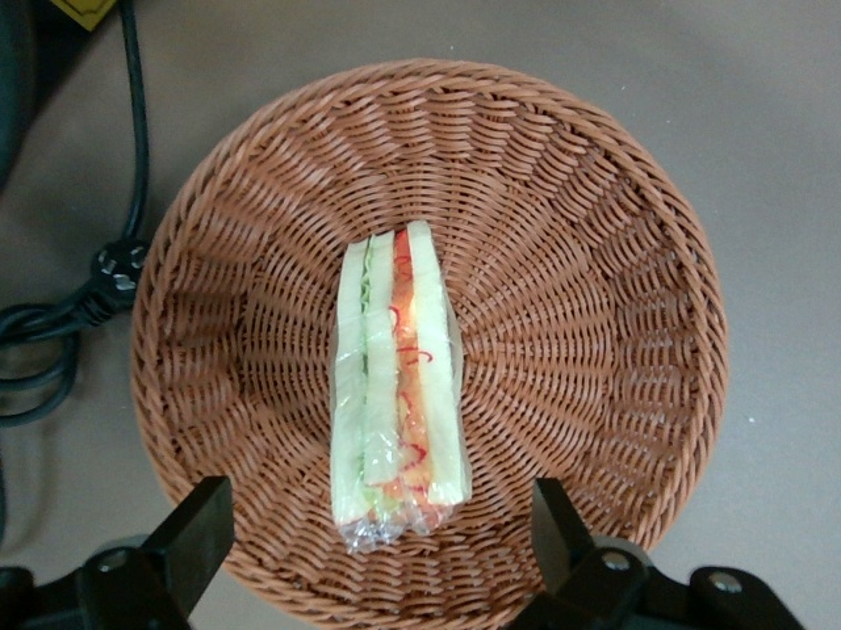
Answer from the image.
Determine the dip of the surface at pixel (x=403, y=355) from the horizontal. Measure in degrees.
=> 43°
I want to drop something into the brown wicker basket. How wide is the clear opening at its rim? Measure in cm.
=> 26.9 centimeters
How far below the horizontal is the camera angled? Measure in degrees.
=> 87°
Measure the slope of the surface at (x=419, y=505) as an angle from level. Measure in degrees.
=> 6°
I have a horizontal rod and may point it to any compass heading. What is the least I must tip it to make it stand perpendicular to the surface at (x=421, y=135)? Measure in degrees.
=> 27°
